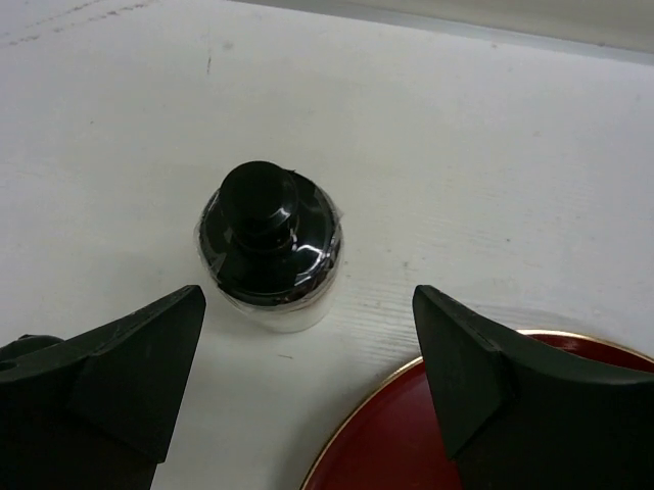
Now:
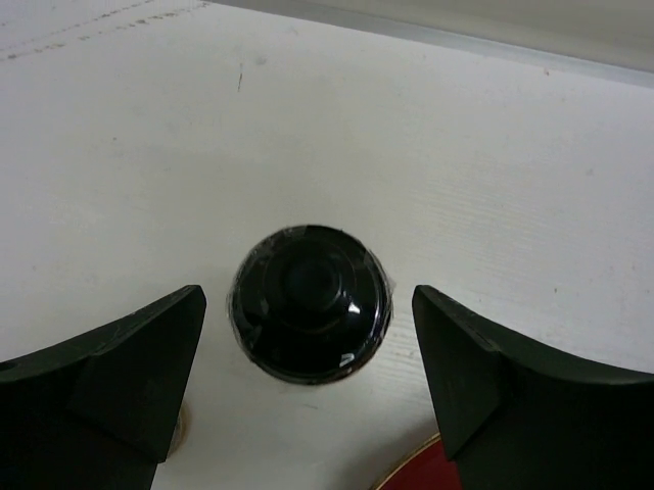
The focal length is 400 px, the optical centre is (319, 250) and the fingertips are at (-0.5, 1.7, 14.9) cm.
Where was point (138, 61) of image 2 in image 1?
[111, 50]
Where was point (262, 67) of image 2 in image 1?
[229, 52]
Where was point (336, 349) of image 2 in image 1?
[292, 270]
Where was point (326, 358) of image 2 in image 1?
[283, 279]
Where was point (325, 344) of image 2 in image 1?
[282, 265]
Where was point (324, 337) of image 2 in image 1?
[281, 260]
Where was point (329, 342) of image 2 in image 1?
[285, 264]
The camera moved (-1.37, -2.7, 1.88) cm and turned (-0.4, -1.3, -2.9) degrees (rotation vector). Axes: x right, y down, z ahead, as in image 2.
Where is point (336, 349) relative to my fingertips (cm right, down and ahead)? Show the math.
Same point in image 1: (292, 270)
Lens distortion: small
Without the rotation = (292, 270) rotated by (0.4, 1.3, 2.9) degrees = (300, 266)
Disparity in y = 266 - 349 = -83 px
Pixels from centre = 266 - 250 = 16 px
Depth = (focal length * move down - pixels from centre * move ahead) / disparity = (400 * (-2.7) - 16 * 1.88) / (-83) = (-1080 - 30.08) / (-83) = -1110.08 / (-83) = 13.4 cm
Right of the camera = (x - centre x) * depth / focal length = (336 - 319) * 13.4 / 400 = 0.6 cm
Down from the camera = (y - centre y) * depth / focal length = (349 - 250) * 13.4 / 400 = 3.3 cm
Offset = (right, down, depth) - fingertips = (0.6, 3.3, 13.4) - (-0.5, 1.7, 14.9) = (1.1, 1.6, -1.5) cm
Between the fingers? yes
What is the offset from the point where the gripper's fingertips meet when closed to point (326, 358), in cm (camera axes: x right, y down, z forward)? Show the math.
Same point in image 1: (283, 279)
Lens distortion: small
Without the rotation = (283, 279) rotated by (0.4, 1.3, 2.9) degrees = (291, 275)
Disparity in y = 275 - 358 = -83 px
Pixels from centre = 275 - 250 = 25 px
Depth = (focal length * move down - pixels from centre * move ahead) / disparity = (400 * (-2.7) - 25 * 1.88) / (-83) = (-1080 - 47) / (-83) = -1127 / (-83) = 13.6 cm
Right of the camera = (x - centre x) * depth / focal length = (326 - 319) * 13.6 / 400 = 0.2 cm
Down from the camera = (y - centre y) * depth / focal length = (358 - 250) * 13.6 / 400 = 3.7 cm
Offset = (right, down, depth) - fingertips = (0.2, 3.7, 13.6) - (-0.5, 1.7, 14.9) = (0.7, 2.0, -1.3) cm
Between the fingers? yes
